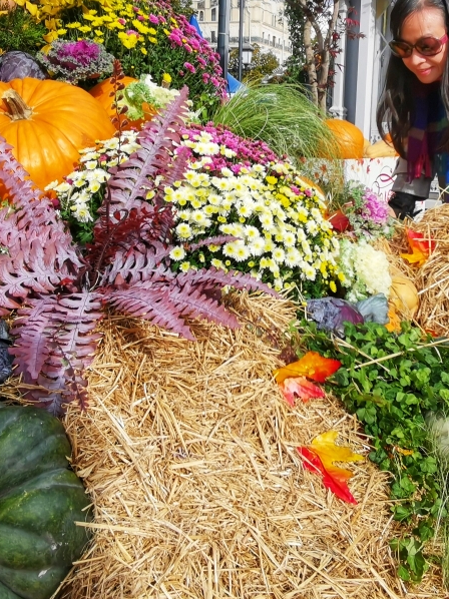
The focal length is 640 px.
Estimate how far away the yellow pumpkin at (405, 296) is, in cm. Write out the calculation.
Edges: (390, 266), (411, 319)
True span ≈ 20.2 cm
Span in the image = √((411 - 390)² + (319 - 266)²) = 57 px
Depth = focal length × true span / span in the image = 640 × 20.2 / 57 = 226.8 cm
